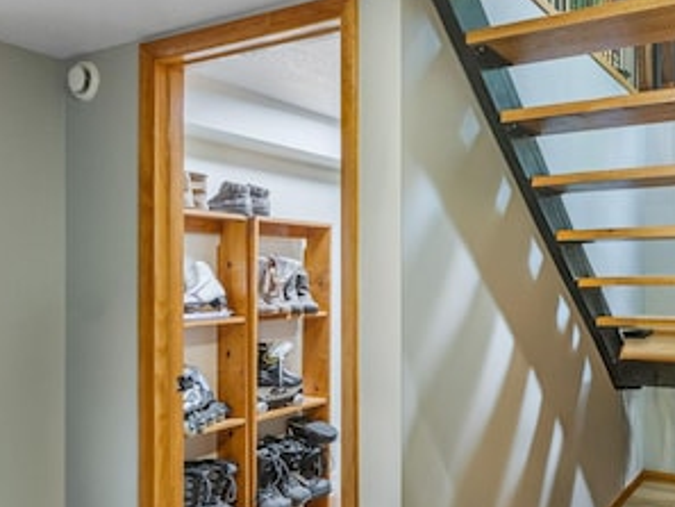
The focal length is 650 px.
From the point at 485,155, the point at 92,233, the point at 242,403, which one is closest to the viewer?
the point at 485,155

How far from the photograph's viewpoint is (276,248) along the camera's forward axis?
3795 mm

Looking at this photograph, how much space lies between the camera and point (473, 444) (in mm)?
2104

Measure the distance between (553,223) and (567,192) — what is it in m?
0.22

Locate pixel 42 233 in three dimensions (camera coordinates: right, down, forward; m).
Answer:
(-1.06, -0.06, 2.76)

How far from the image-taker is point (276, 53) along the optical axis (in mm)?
2810

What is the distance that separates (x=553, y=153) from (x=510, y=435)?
1.35 metres

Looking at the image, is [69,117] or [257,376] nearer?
[69,117]

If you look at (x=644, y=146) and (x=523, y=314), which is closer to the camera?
(x=523, y=314)

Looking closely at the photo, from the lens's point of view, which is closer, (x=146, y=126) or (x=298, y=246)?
(x=146, y=126)

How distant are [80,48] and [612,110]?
76.6 inches

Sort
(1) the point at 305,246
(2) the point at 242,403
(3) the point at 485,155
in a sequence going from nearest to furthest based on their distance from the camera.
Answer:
1. (3) the point at 485,155
2. (2) the point at 242,403
3. (1) the point at 305,246

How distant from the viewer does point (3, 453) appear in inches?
103

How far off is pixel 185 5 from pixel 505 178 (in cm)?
119

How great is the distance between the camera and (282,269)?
3.49 meters

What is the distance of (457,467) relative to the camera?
2.02 m

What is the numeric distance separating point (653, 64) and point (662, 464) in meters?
2.84

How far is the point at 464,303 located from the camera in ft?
6.84

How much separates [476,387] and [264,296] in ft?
4.99

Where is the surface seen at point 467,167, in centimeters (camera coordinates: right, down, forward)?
(44, -29, 214)

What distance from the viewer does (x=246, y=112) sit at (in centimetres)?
343

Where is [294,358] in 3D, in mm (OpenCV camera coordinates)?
(-217, 603, 3783)

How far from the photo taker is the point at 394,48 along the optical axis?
74.2 inches
